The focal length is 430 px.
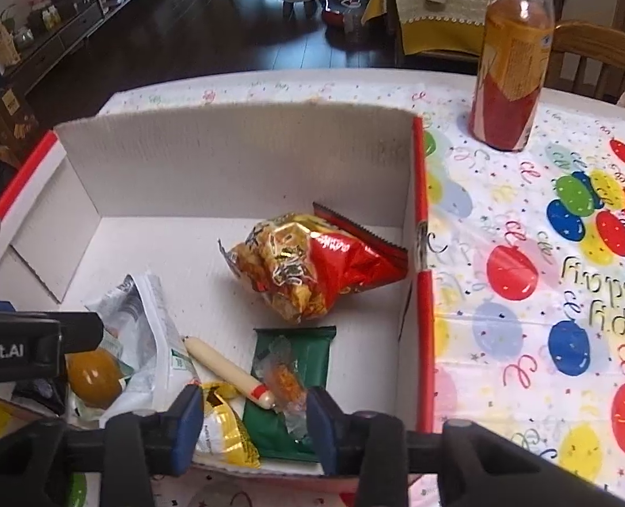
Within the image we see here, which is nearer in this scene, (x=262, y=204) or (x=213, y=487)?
(x=213, y=487)

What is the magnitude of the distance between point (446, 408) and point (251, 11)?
3.029 metres

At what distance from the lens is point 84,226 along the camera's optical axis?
1.127 feet

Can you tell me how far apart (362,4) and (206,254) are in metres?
2.195

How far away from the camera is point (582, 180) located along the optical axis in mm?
372

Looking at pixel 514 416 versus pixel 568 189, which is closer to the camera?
pixel 514 416

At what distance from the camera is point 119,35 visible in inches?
104.73

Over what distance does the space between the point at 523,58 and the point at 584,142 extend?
160mm

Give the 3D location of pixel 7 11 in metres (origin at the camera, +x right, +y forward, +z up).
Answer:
(-1.876, 1.929, 1.666)

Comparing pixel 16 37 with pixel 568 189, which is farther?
pixel 16 37

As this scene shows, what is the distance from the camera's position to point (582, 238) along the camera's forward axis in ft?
1.070

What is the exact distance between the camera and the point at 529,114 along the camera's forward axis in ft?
1.194

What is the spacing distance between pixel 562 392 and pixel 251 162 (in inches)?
10.83

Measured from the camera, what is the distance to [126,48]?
2464mm

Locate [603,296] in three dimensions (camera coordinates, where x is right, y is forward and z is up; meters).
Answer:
(0.239, 0.290, -0.028)

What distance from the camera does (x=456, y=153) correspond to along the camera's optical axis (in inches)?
15.63

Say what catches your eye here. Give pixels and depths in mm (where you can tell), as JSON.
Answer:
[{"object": "small clear orange snack packet", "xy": [285, 381]}, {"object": "red chip bag", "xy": [311, 267], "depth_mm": 245}, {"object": "yellow packet", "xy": [221, 430], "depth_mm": 208}, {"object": "orange drink bottle", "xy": [512, 59], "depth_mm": 326}, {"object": "sausage stick", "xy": [227, 371]}]

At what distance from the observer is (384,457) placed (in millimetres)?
75
